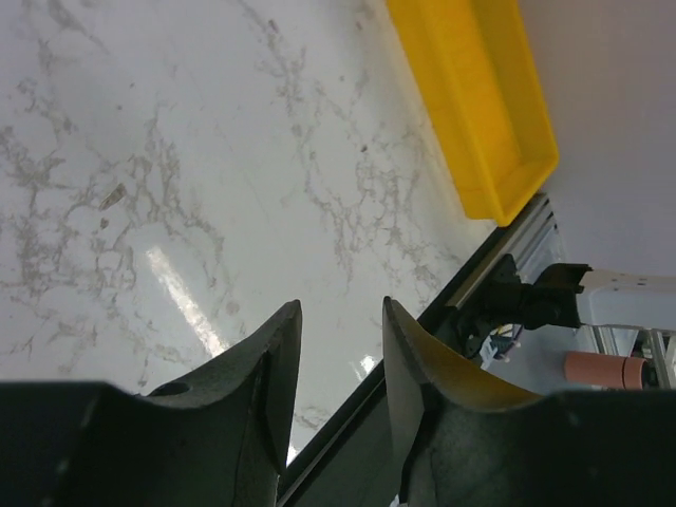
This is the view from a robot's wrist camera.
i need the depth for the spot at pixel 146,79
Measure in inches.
13.3 in
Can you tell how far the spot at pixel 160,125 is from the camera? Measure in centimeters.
34.3 cm
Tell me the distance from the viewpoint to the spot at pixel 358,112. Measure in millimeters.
493 mm
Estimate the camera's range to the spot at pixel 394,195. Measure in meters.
0.529 m
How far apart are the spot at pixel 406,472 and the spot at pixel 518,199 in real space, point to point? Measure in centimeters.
60.5 cm
